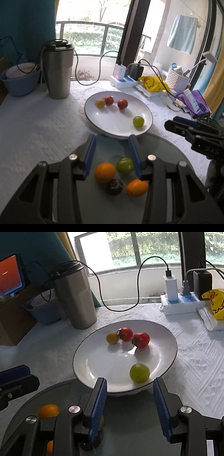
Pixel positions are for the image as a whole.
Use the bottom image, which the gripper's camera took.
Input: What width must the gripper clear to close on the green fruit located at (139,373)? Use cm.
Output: 2.9 centimetres.
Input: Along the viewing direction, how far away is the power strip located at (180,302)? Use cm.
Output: 34.2 centimetres.
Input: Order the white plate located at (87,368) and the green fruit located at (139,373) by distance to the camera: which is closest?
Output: The green fruit.
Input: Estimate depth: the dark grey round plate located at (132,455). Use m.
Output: 0.139 metres.
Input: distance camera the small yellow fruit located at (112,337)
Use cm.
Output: 29.3 centimetres.
